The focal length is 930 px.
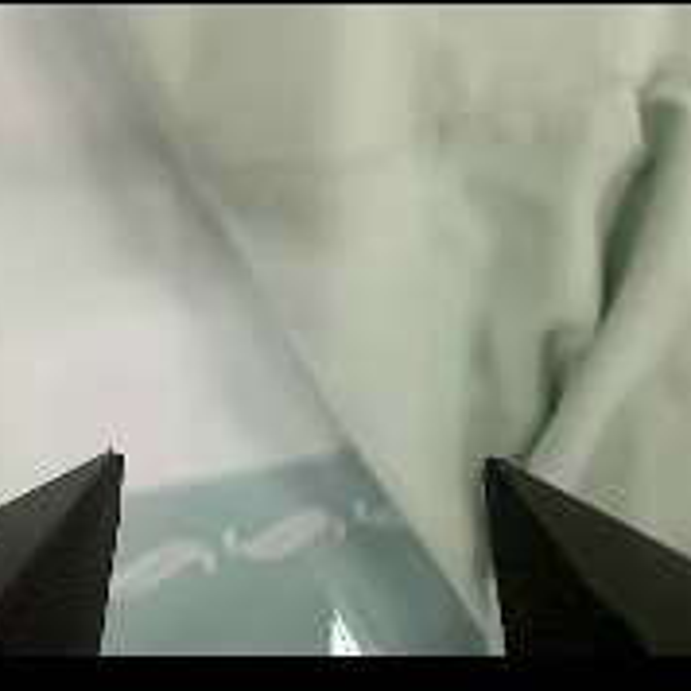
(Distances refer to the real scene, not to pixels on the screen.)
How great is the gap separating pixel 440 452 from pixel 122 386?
0.088 m

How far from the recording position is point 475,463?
0.254 metres

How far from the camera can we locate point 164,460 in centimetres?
21.5

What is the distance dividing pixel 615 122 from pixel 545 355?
0.064m

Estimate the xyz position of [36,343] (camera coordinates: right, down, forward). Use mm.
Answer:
(-65, 0, 196)

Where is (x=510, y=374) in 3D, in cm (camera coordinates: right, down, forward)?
(4.4, 0.8, 25.1)

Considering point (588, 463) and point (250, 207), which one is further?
point (588, 463)

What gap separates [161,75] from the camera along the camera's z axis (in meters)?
0.194

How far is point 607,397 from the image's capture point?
0.268 meters

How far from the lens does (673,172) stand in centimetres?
25.7

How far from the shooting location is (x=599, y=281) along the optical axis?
0.256m

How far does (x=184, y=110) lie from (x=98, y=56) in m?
0.021

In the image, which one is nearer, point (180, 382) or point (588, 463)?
point (180, 382)

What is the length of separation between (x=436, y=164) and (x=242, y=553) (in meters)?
0.106

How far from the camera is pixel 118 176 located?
0.640 feet

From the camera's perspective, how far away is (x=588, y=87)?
240mm

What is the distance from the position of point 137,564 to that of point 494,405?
101 millimetres

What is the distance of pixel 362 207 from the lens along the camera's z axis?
0.221m

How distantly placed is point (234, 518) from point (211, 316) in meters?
0.051

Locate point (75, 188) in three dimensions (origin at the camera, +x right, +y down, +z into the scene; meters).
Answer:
(-0.056, -0.033, 0.192)
